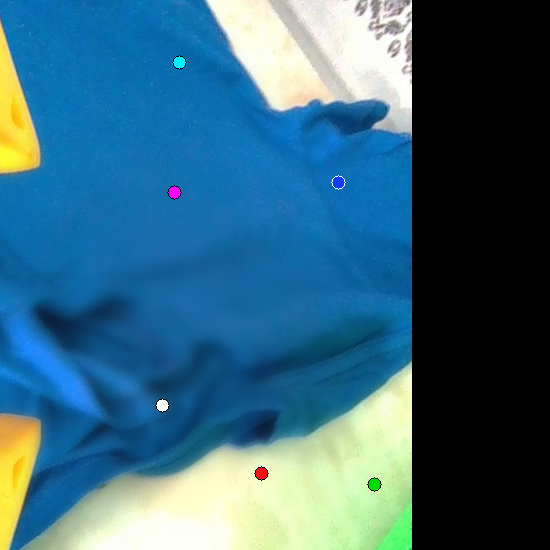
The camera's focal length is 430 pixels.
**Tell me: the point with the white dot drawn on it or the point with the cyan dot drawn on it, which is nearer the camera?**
the point with the white dot drawn on it

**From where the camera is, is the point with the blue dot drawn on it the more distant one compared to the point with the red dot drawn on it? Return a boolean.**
true

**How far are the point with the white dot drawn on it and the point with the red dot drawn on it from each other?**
66 mm

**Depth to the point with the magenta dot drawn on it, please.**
297 mm

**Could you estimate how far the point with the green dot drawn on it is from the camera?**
244 mm

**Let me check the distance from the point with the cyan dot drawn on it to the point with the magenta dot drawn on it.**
132 mm

